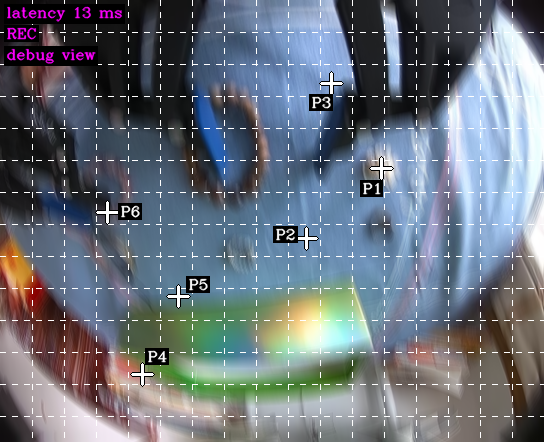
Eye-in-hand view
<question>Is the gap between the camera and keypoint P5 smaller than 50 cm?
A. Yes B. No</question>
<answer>A</answer>
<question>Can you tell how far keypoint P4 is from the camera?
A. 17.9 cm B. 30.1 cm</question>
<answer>B</answer>
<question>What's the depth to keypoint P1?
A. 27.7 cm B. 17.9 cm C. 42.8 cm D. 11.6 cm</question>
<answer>D</answer>
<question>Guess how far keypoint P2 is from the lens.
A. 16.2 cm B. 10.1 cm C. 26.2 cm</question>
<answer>A</answer>
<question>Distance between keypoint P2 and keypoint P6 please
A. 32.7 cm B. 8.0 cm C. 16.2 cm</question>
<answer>C</answer>
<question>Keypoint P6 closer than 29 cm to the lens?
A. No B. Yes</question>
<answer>B</answer>
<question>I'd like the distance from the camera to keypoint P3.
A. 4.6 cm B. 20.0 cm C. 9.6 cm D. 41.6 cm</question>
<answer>C</answer>
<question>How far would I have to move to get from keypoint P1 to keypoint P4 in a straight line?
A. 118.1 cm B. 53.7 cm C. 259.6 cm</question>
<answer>B</answer>
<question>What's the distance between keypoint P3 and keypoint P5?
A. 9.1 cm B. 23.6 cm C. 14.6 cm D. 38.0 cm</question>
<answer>B</answer>
